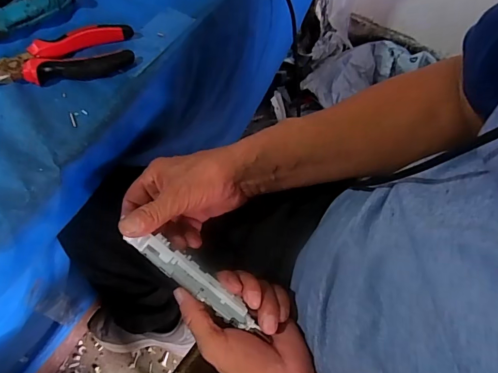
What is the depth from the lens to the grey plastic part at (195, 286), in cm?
33.4
